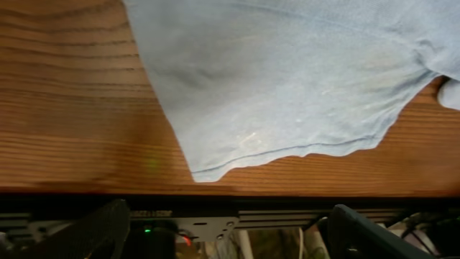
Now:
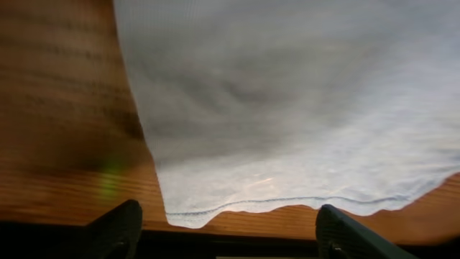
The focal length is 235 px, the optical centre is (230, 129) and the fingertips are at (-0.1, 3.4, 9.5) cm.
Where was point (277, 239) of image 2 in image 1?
[290, 197]
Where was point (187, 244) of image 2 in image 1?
[215, 204]
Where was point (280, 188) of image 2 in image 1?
[267, 142]
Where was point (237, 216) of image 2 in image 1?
[246, 174]
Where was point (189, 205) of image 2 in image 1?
[204, 163]
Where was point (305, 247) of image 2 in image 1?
[314, 202]
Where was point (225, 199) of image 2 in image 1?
[229, 155]
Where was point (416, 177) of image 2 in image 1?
[371, 116]
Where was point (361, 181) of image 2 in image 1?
[326, 126]
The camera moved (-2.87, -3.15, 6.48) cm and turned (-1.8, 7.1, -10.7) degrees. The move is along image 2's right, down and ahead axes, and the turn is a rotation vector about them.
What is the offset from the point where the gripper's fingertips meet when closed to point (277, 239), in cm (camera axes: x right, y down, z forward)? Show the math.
In image 1: (290, 197)
Lens distortion: small
With the camera's turn undone = (290, 197) rotated by (1.8, -7.1, 10.7) degrees = (247, 195)
Disparity in y = 195 − 239 = -44 px
Pixels from centre = 195 − 129 = 66 px
Depth = (focal length × move down − pixels from centre × move ahead) / disparity = (235 × (-3.15) − 66 × 6.48) / (-44) = (-740.25 − 427.68) / (-44) = -1167.93 / (-44) = 26.5 cm
Right of the camera = (x − centre x) × depth / focal length = (277 − 230) × 26.5 / 235 = 5.3 cm
Down from the camera = (y − centre y) × depth / focal length = (239 − 129) × 26.5 / 235 = 12.4 cm
Offset = (right, down, depth) − fingertips = (5.3, 12.4, 26.5) − (-0.1, 3.4, 9.5) = (5.4, 9.0, 17.0) cm
Would the fingertips close on that exact spot? no
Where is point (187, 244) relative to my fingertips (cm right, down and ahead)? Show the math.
In image 1: (215, 204)
Lens distortion: small
With the camera's turn undone = (215, 204) rotated by (1.8, -7.1, 10.7) degrees = (173, 190)
Disparity in y = 190 − 244 = -54 px
Pixels from centre = 190 − 129 = 61 px
Depth = (focal length × move down − pixels from centre × move ahead) / disparity = (235 × (-3.15) − 61 × 6.48) / (-54) = (-740.25 − 395.28) / (-54) = -1135.53 / (-54) = 21.0 cm
Right of the camera = (x − centre x) × depth / focal length = (187 − 230) × 21.0 / 235 = -3.8 cm
Down from the camera = (y − centre y) × depth / focal length = (244 − 129) × 21.0 / 235 = 10.3 cm
Offset = (right, down, depth) − fingertips = (-3.8, 10.3, 21.0) − (-0.1, 3.4, 9.5) = (-3.7, 6.9, 11.5) cm
Would the fingertips close on that exact spot? no
